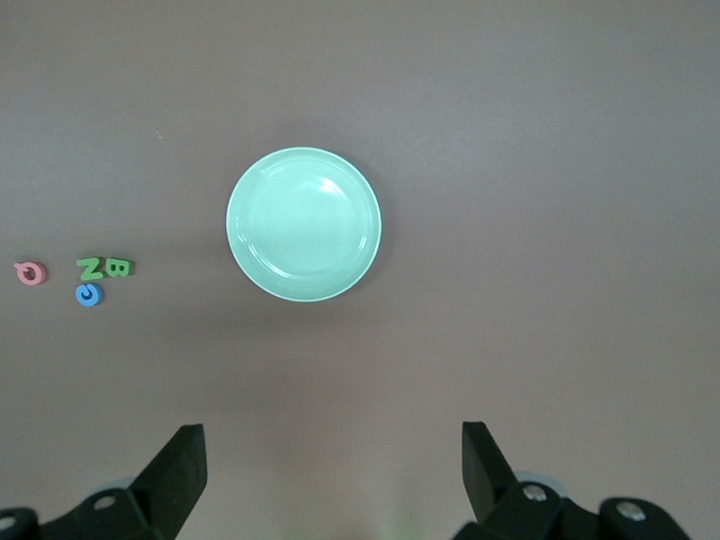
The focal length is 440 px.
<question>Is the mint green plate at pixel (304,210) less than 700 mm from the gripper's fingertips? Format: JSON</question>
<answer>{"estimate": true}</answer>
